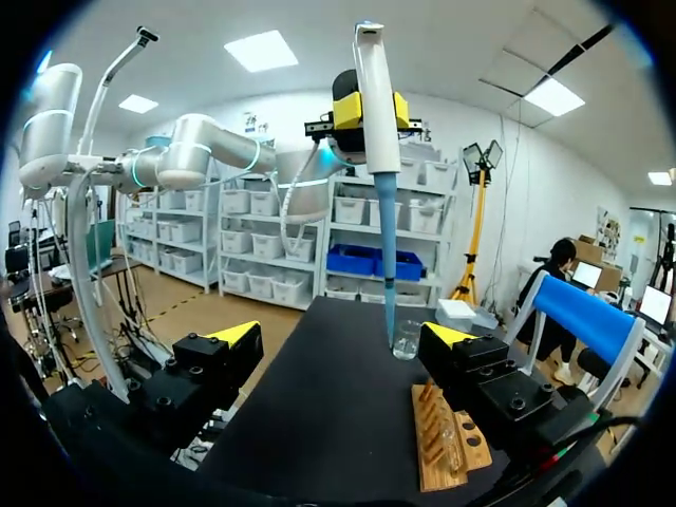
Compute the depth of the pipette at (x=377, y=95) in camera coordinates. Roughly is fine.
13 centimetres
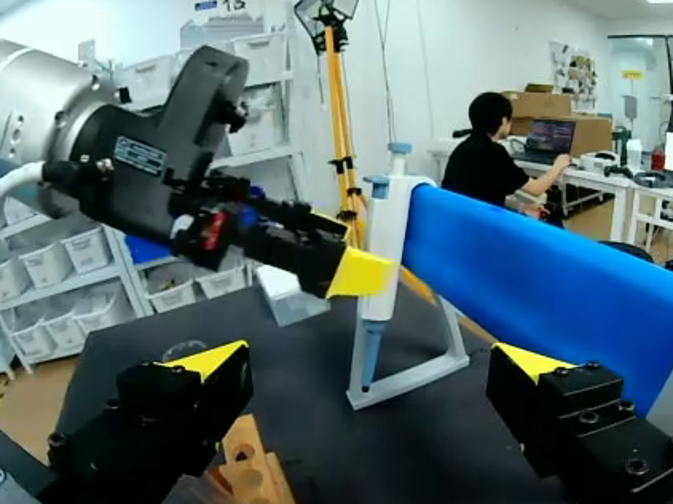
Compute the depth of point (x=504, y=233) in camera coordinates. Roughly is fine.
17 centimetres
